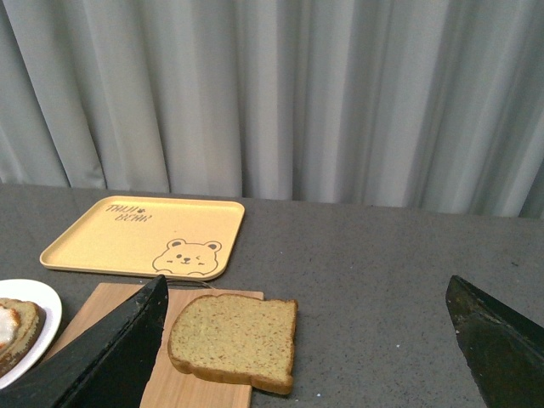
### Could you figure out which of pixel (310, 22) and pixel (9, 323) is farther away?
pixel (310, 22)

### Please tell me whether pixel (31, 199) or pixel (131, 261) is farther from the camera.
pixel (31, 199)

### So how far away from us is pixel (275, 393) in this picture? No need to be exact.
350mm

### Let me know the depth of pixel (225, 257). No need to be exact.
559mm

### Does pixel (335, 37) fall at a range of less than 830mm from the camera?
yes

### For the log: distance between pixel (275, 393) and pixel (335, 37)? No need to be exact.
550mm

